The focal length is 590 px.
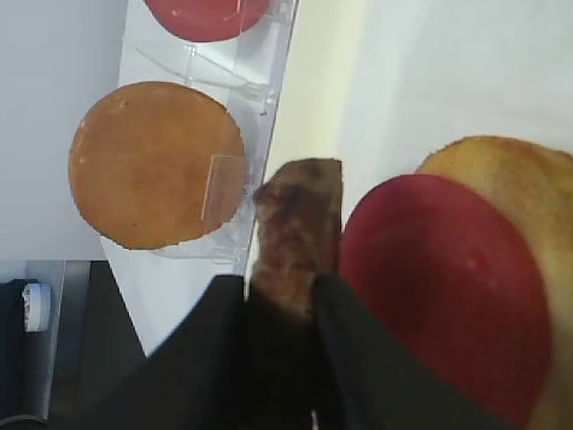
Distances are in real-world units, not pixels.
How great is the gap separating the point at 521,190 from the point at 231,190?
20.5cm

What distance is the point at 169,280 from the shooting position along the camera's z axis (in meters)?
0.49

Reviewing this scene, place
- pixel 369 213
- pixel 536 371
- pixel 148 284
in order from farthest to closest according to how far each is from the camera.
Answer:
1. pixel 148 284
2. pixel 369 213
3. pixel 536 371

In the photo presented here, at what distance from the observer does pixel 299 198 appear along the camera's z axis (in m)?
0.12

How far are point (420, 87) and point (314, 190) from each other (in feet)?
0.35

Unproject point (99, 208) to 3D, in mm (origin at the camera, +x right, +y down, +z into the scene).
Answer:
(-99, -4, 311)

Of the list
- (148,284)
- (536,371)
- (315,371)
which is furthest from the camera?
(148,284)

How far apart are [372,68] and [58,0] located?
0.62 metres

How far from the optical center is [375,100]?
0.23m

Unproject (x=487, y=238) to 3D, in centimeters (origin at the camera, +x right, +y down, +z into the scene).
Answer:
(5.2, 0.6, 15.3)

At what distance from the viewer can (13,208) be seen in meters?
0.76

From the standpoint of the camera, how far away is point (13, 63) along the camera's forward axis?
72.4cm

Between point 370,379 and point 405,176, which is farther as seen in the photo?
point 405,176

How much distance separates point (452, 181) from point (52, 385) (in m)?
0.88

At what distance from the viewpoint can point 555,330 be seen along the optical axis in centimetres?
14.1

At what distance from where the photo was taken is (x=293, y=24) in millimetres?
254

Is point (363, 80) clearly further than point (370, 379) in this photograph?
Yes

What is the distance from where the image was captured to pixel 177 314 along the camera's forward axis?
0.46 metres

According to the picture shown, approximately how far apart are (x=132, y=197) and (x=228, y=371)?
0.773 ft

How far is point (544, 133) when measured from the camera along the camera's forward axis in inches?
6.48

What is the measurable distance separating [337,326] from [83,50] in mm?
749

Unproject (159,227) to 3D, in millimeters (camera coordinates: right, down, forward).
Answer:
(-70, 7, 327)

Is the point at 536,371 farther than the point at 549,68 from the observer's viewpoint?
No
